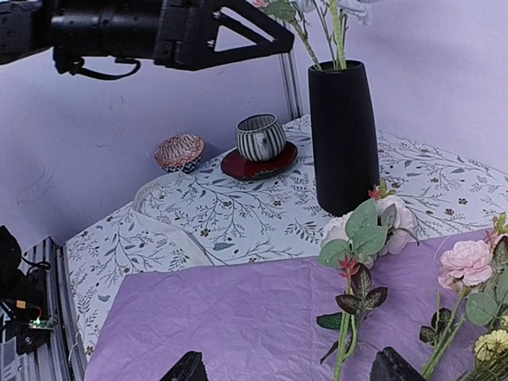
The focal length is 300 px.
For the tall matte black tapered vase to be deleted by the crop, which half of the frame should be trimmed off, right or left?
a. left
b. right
b
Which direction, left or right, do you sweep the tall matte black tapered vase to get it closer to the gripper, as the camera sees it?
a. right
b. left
b
